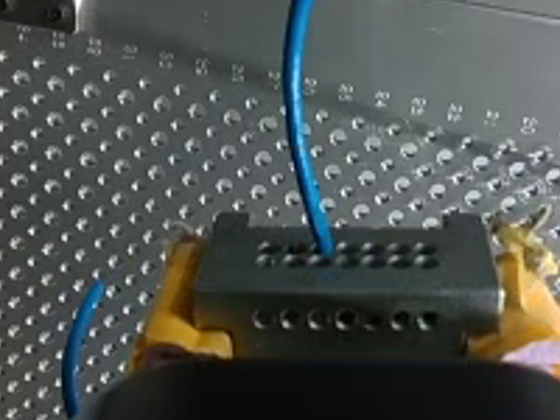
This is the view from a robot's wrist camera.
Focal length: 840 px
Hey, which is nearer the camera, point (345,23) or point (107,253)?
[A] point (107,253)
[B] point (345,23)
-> [B] point (345,23)
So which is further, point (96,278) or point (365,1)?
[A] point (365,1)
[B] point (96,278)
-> [B] point (96,278)
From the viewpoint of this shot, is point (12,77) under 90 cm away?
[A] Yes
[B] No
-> [A] Yes
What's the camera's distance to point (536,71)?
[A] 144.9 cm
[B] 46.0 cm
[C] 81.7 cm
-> [B] 46.0 cm
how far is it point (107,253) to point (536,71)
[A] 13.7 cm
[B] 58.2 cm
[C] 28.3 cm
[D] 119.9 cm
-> [C] 28.3 cm
